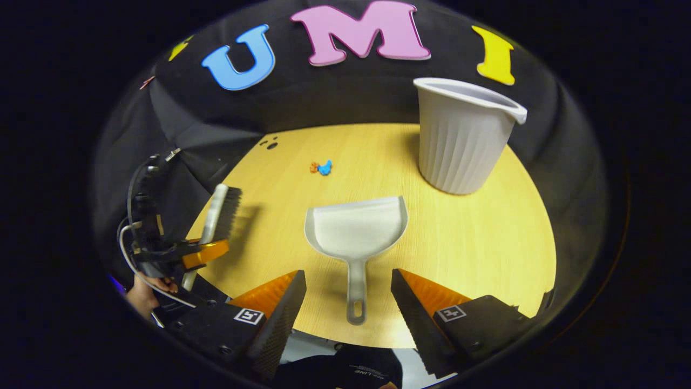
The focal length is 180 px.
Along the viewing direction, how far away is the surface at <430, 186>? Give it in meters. 0.360 m.
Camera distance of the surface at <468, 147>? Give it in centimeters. 22.2 cm.
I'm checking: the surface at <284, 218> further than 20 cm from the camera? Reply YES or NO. YES.
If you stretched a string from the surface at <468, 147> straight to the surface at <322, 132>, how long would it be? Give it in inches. 21.5 in.
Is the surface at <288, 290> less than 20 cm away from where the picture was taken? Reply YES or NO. YES.
